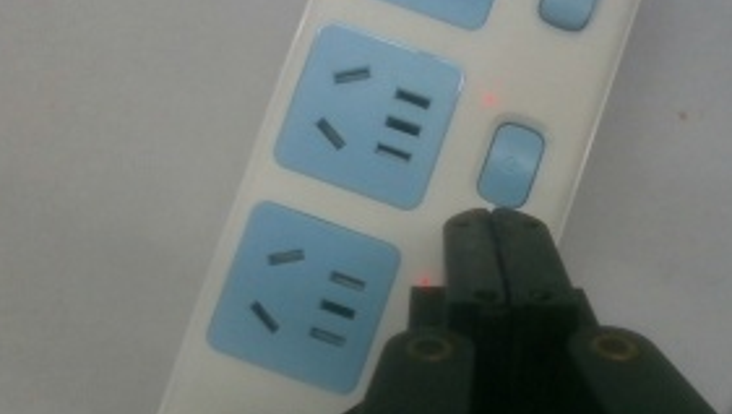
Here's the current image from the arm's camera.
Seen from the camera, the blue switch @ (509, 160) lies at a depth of 12 cm.
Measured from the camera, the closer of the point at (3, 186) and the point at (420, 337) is the point at (420, 337).
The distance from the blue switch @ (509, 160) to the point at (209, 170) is 8 cm.
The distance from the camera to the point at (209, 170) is 16 cm.
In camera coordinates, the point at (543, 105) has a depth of 12 cm.
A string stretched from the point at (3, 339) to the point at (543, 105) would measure 15 cm.
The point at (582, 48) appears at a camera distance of 12 cm.
